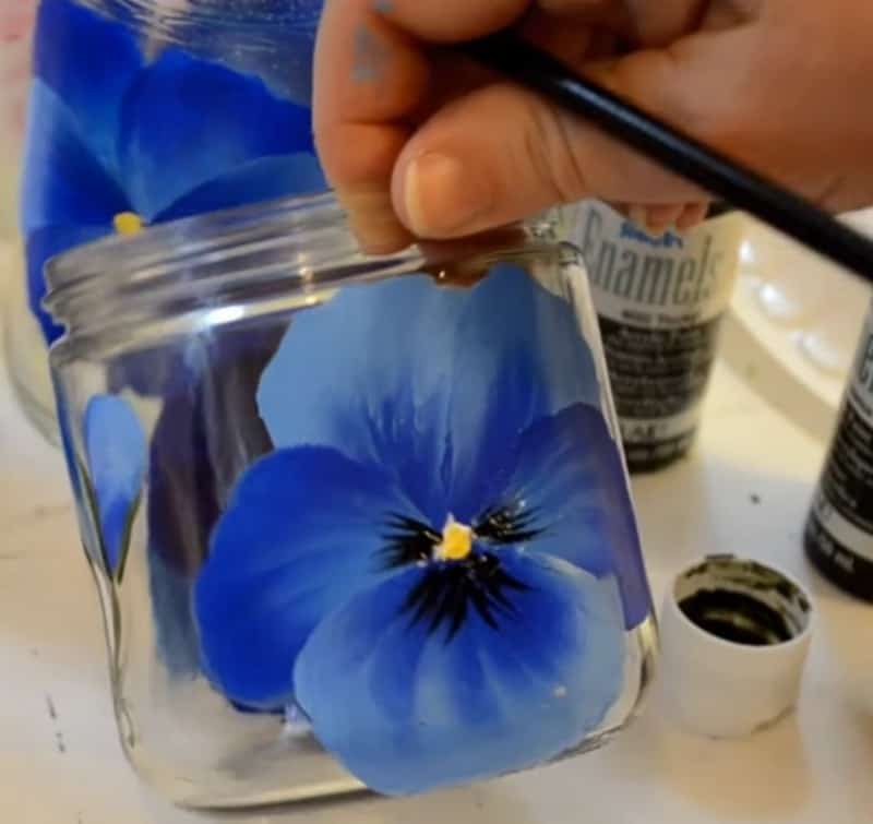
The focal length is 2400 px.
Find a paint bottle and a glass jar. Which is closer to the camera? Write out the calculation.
Paint bottle: at (657, 322), depth ≈ 53.1 cm
Glass jar: at (348, 505), depth ≈ 40.2 cm
Depths: 40.2 < 53.1
Closer: glass jar
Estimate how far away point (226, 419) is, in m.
0.404
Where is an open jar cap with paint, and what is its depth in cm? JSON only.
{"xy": [733, 646], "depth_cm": 46.3}
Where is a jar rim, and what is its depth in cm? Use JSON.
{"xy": [239, 261], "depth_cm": 40.4}
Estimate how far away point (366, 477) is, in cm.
40.2
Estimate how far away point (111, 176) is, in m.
0.487
